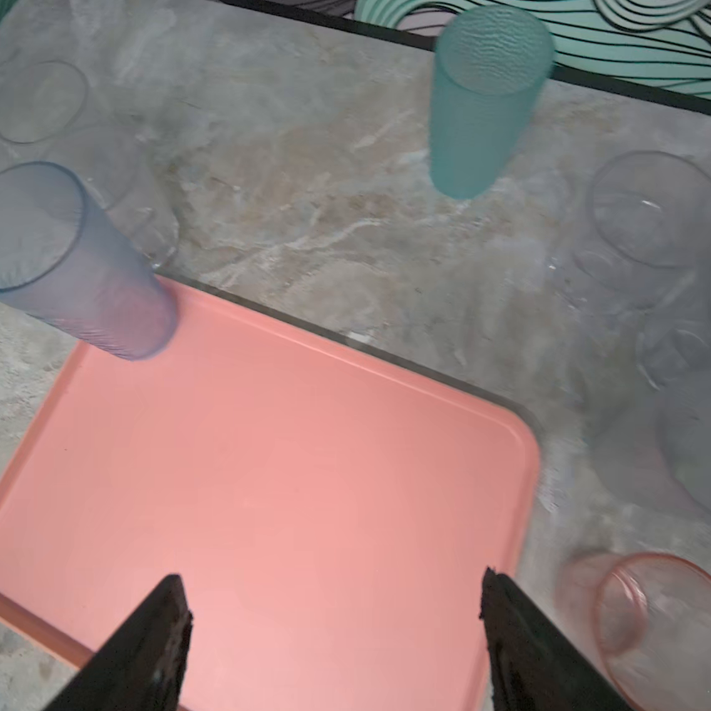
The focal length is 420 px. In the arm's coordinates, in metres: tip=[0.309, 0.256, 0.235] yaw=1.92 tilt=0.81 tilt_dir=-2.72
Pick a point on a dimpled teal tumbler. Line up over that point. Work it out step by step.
Dimpled teal tumbler: at (496, 51)
Where the gripper would land: (346, 544)
Gap right in the image ≈ 0.109 m
Gap up in the image ≈ 0.309 m
Image right, in the arm's axes = (cos(yaw), sin(yaw)) = (cos(1.92), sin(1.92)) = (-0.342, 0.940)
Image up, in the arm's axes = (-sin(yaw), cos(yaw)) = (-0.940, -0.342)
Move = gap right * image right + gap up * image up = 0.109 * (-0.342, 0.940) + 0.309 * (-0.940, -0.342) = (-0.328, -0.003) m
Goal = tip + move = (0.309, 0.256) + (-0.328, -0.003) = (-0.019, 0.253) m
Distance to move = sqrt((-0.328)^2 + (-0.003)^2) = 0.328 m
Already lined up (within 0.02 m)? 0.328 >= 0.02, so no
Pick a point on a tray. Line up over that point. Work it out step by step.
Tray: at (261, 462)
Where the gripper would land: (346, 544)
Gap right in the image ≈ -0.066 m
Gap up in the image ≈ 0.054 m
Image right, in the arm's axes = (cos(yaw), sin(yaw)) = (cos(1.92), sin(1.92)) = (-0.342, 0.940)
Image up, in the arm's axes = (-sin(yaw), cos(yaw)) = (-0.940, -0.342)
Move = gap right * image right + gap up * image up = -0.066 * (-0.342, 0.940) + 0.054 * (-0.940, -0.342) = (-0.028, -0.081) m
Goal = tip + move = (0.309, 0.256) + (-0.028, -0.081) = (0.281, 0.175) m
Distance to move = sqrt((-0.028)^2 + (-0.081)^2) = 0.086 m
Already lined up (within 0.02 m)? 0.086 >= 0.02, so no
